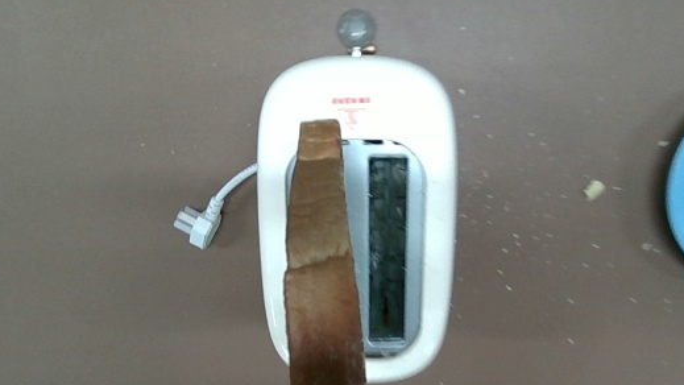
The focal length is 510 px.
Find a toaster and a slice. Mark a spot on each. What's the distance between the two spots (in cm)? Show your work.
Toaster: pixel (432, 220), depth: about 32.8 cm
Slice: pixel (324, 285), depth: about 13.5 cm
Offset across the image: about 5.8 cm
Depth offset = 32.8 - 13.5 = 19.3 cm
Distance = sqrt(offset across the image^2 + depth offset^2) = sqrt(5.8^2 + 19.3^2) = 20.2 cm
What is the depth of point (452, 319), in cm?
51.9
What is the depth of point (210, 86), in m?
0.466
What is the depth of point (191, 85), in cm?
46.6
